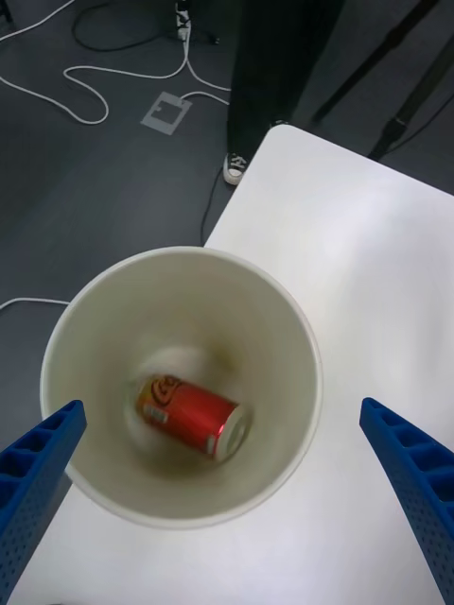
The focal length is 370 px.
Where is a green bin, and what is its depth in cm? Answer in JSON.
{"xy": [285, 312], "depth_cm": 31.8}
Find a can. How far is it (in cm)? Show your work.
Location: (190, 416)
Opposite edges: (141, 388), (242, 440)
Span in pixels = sqrt((242 - 141)^2 + (440 - 388)^2) = 114 px
Real span: about 12.1 cm
Depth = focal length * real span / span in pixels = 370 * 12.1 / 114 = 39.3 cm
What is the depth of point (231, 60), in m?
1.787
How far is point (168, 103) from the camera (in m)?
1.674
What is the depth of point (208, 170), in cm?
155.7
